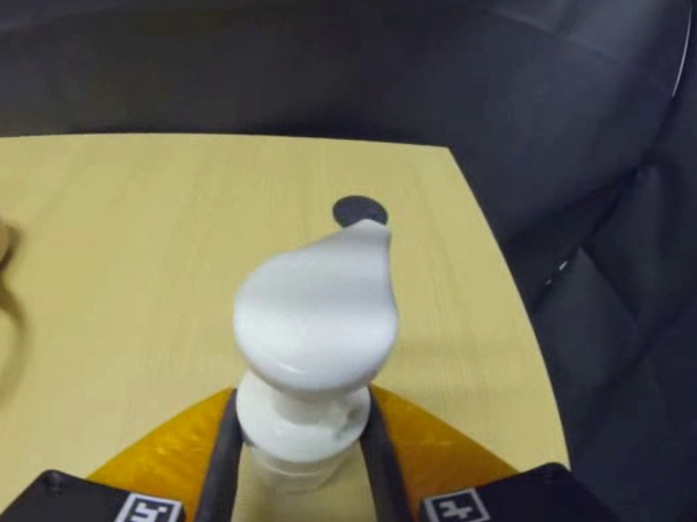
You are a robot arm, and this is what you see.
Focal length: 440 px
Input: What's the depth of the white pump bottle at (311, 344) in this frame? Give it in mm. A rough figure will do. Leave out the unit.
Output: 89
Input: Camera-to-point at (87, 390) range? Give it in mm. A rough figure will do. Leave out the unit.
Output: 257
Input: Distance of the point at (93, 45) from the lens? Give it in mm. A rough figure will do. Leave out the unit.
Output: 444
